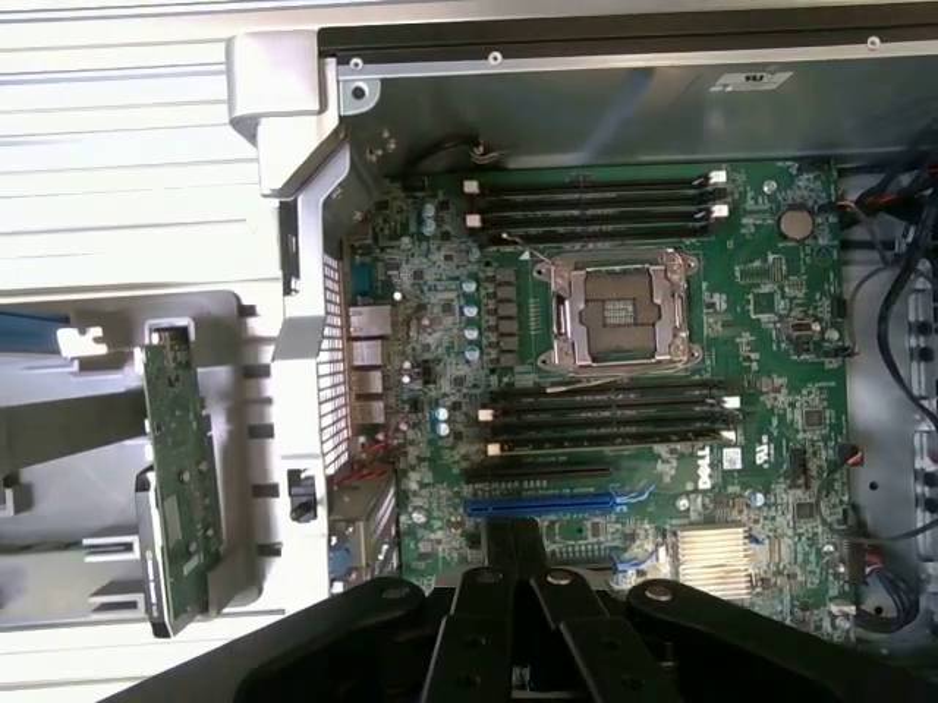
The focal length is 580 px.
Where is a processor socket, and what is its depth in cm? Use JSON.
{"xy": [620, 300], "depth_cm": 35.4}
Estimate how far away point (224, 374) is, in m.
0.374
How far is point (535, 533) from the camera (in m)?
0.147
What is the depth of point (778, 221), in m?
0.353
